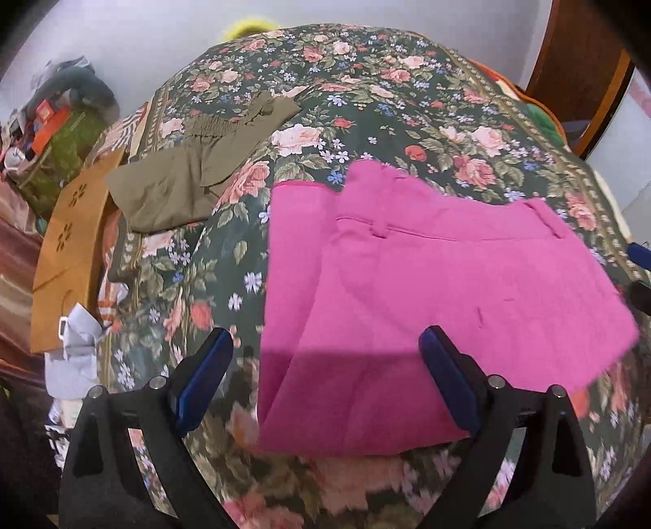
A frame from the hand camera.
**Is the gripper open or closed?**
Open

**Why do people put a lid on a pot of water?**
To boil it faster

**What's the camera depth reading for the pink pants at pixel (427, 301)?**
4.8 inches

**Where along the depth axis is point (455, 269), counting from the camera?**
5.1 inches

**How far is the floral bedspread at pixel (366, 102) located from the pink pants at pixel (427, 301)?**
10.7 inches

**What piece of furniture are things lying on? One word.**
Bed

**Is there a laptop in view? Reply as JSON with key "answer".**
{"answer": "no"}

